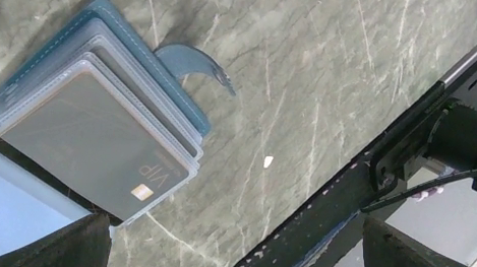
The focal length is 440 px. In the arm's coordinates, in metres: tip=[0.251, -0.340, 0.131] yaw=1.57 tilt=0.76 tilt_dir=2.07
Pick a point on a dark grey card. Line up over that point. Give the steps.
Dark grey card: at (80, 134)
Going straight down, the gripper lands at: (117, 130)
Error right in the image ≈ -0.016 m
Error up in the image ≈ 0.001 m
Image right, in the arm's axes = (cos(yaw), sin(yaw)) = (cos(1.57), sin(1.57)) = (0.001, 1.000)
Image up, in the arm's axes = (-sin(yaw), cos(yaw)) = (-1.000, 0.001)
Move = error right × image right + error up × image up = -0.016 × (0.001, 1.000) + 0.001 × (-1.000, 0.001) = (-0.001, -0.016) m
New position = tip + move = (0.251, -0.340) + (-0.001, -0.016) = (0.250, -0.356) m
Length of the move = √((-0.001)² + (-0.016)²) = 0.016 m
Already lined up (within 0.02 m)? 0.016 < 0.02, so yes
